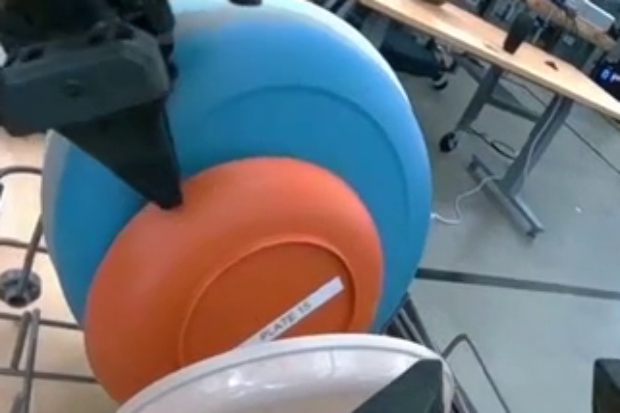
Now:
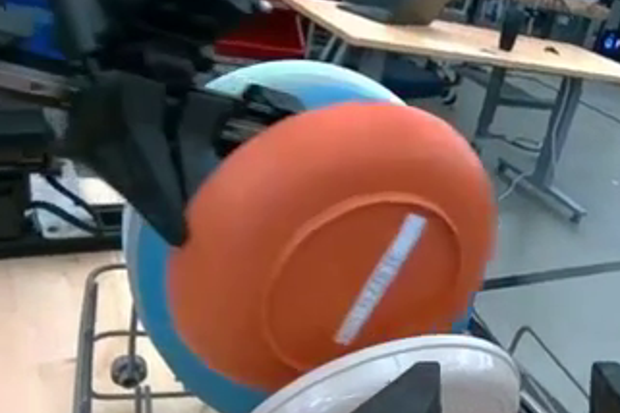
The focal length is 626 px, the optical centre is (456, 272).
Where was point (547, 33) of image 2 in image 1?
[551, 48]
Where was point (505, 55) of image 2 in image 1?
[506, 56]
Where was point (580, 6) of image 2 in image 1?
[589, 31]
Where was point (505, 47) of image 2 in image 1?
[508, 49]
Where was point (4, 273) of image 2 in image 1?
out of view
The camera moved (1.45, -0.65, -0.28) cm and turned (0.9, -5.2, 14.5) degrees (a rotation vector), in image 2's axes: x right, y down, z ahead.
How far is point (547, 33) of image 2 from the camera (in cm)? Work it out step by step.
Same point in image 1: (551, 48)
Lens distortion: small
Corrected for the turn = (551, 48) rotated by (-0.9, 5.2, -14.5) degrees = (550, 32)
Parallax in x = 550 - 547 = 3 px, too small to triangulate
Depth by eye ≈ 355.5 cm
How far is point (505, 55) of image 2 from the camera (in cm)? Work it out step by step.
Same point in image 1: (506, 56)
Lens distortion: small
Corrected for the turn = (506, 56) rotated by (-0.9, 5.2, -14.5) degrees = (508, 53)
Parallax in x = 508 - 505 = 3 px, too small to triangulate
Depth by eye ≈ 269.2 cm
